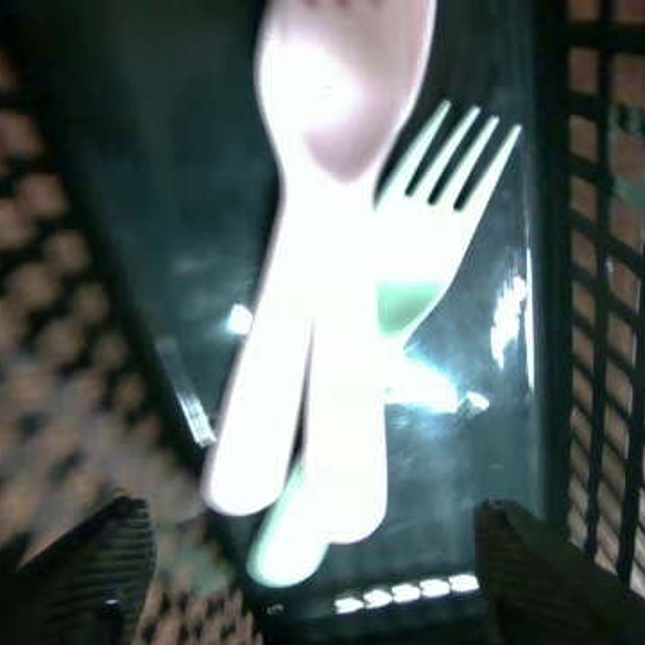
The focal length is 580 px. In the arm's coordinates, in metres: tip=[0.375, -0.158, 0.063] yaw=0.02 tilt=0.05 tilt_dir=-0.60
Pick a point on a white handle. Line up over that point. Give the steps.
White handle: at (249, 457)
Going straight down, the gripper lands at: (295, 342)
Error right in the image: about -0.013 m
Error up in the image: about -0.039 m
Image right, in the arm's axes = (cos(yaw), sin(yaw)) = (cos(0.02), sin(0.02)) = (1.000, 0.020)
Image up, in the arm's axes = (-sin(yaw), cos(yaw)) = (-0.020, 1.000)
Move = error right * image right + error up * image up = -0.013 * (1.000, 0.020) + (-0.039) * (-0.020, 1.000) = (-0.012, -0.039) m
Target = tip + move = (0.375, -0.158) + (-0.012, -0.039) = (0.363, -0.197) m
Length of the move = sqrt((-0.012)^2 + (-0.039)^2) = 0.041 m
Already lined up (within 0.02 m)? 0.041 >= 0.02, so no
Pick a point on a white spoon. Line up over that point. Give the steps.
White spoon: at (344, 47)
Going straight down, the gripper lands at: (295, 342)
Error right in the image: about 0.009 m
Error up in the image: about 0.069 m
Image right, in the arm's axes = (cos(yaw), sin(yaw)) = (cos(0.02), sin(0.02)) = (1.000, 0.020)
Image up, in the arm's axes = (-sin(yaw), cos(yaw)) = (-0.020, 1.000)
Move = error right * image right + error up * image up = 0.009 * (1.000, 0.020) + 0.069 * (-0.020, 1.000) = (0.008, 0.069) m
Target = tip + move = (0.375, -0.158) + (0.008, 0.069) = (0.383, -0.089) m
Length of the move = sqrt(0.008^2 + 0.069^2) = 0.069 m
Already lined up (within 0.02 m)? 0.069 >= 0.02, so no
